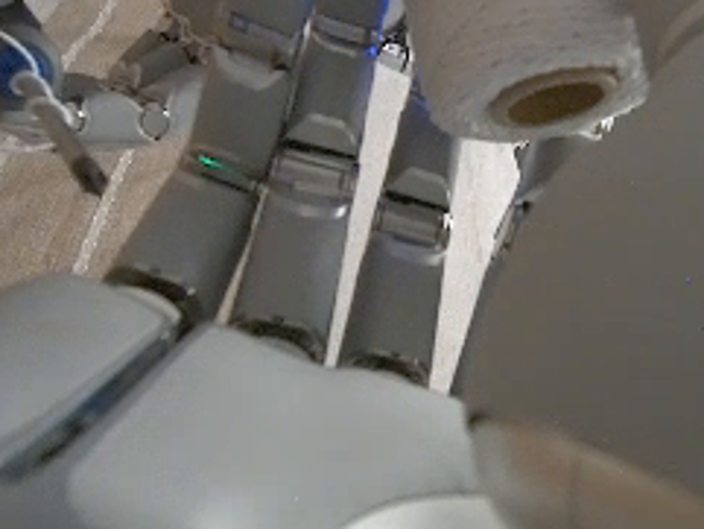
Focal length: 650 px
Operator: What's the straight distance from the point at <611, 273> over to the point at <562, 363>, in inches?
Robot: approx. 0.4 in
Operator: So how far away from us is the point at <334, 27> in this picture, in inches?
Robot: approx. 4.5 in
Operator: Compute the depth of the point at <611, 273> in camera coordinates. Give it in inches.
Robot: approx. 2.5 in
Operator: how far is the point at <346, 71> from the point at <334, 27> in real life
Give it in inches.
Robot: approx. 0.3 in
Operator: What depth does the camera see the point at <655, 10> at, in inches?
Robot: approx. 3.4 in
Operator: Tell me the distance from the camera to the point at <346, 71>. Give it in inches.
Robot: approx. 4.6 in
